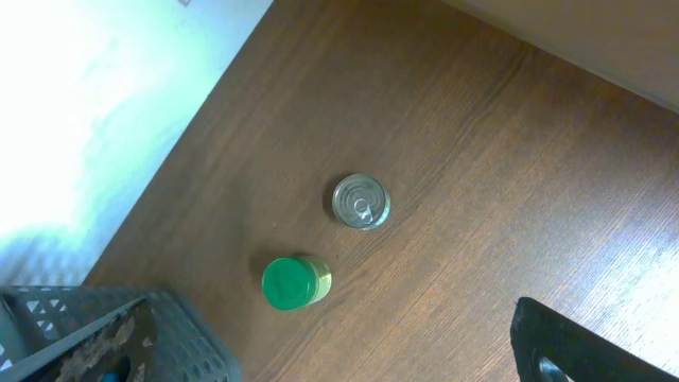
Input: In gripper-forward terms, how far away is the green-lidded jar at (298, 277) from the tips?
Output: About 26.7 centimetres.
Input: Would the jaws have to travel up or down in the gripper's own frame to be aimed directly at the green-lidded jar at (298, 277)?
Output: Down.
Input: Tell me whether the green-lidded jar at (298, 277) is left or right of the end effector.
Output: Left.
